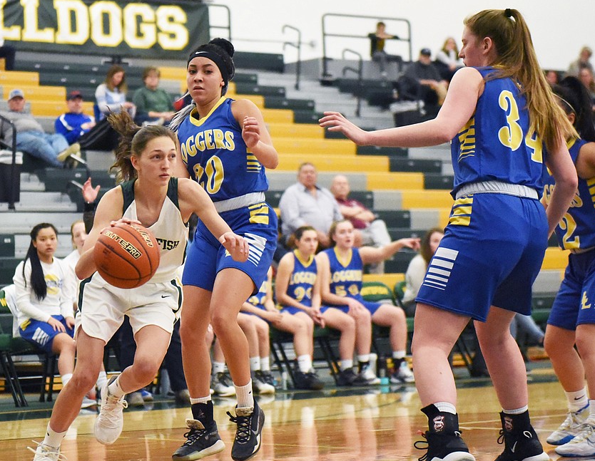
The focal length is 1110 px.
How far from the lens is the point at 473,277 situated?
4.18 metres

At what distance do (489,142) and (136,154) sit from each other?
167 centimetres

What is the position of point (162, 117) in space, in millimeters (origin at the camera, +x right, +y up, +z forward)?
(-1632, 1370, 13400)

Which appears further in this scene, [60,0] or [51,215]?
[60,0]

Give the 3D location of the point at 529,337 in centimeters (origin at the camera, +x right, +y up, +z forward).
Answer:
(270, -124, 1292)

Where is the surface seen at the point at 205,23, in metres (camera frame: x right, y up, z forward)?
(-1.50, 3.39, 18.14)

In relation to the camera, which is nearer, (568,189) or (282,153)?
(568,189)

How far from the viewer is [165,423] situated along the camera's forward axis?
730 centimetres

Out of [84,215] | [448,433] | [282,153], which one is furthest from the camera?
[282,153]

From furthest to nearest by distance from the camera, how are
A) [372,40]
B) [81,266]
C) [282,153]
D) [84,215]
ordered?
[372,40], [282,153], [84,215], [81,266]

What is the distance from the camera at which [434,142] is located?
13.6 ft

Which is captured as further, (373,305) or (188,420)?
(373,305)

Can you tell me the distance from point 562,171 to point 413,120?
1297 cm

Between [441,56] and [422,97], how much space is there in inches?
65.6

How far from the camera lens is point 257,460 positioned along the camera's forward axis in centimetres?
516

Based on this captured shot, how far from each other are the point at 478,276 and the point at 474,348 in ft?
24.2

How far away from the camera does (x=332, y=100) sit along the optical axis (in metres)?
18.8

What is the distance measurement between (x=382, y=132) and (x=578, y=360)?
81.2 inches

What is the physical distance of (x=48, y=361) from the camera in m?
9.55

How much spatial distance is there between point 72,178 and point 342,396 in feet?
18.0

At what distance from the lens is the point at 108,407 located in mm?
5111

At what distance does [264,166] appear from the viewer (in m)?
5.53

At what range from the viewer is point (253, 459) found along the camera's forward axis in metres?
5.20
